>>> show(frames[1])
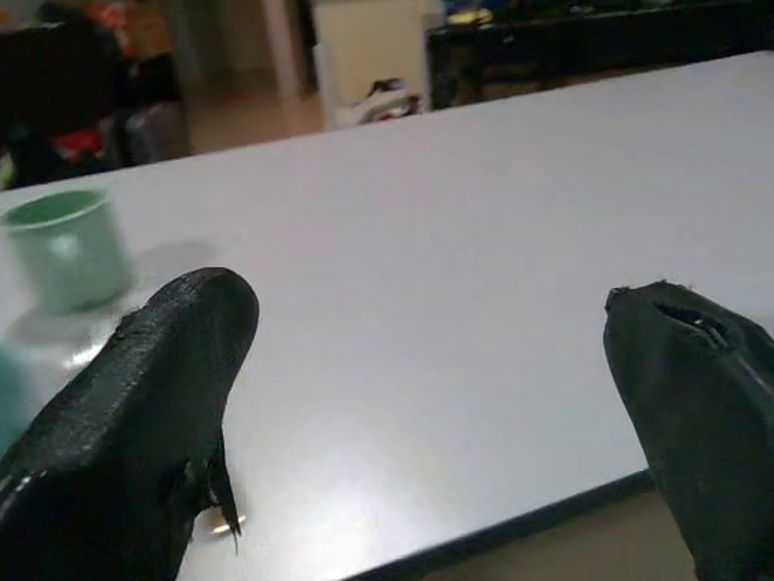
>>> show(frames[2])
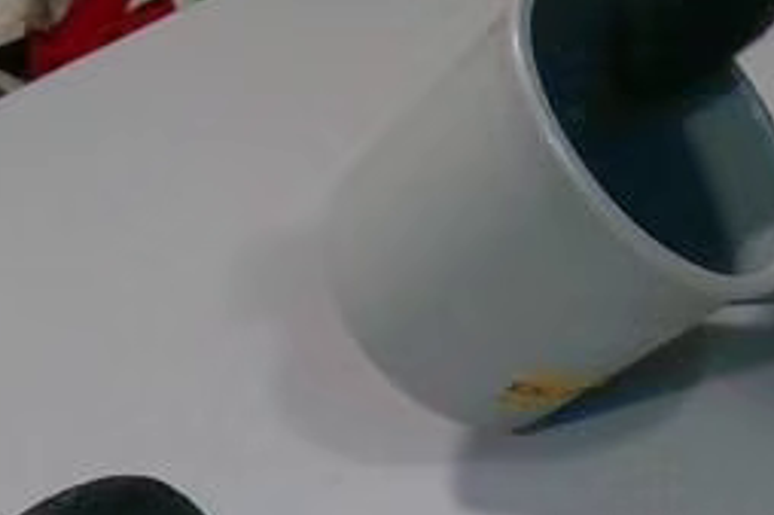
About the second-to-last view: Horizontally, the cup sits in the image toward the left.
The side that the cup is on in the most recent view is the right.
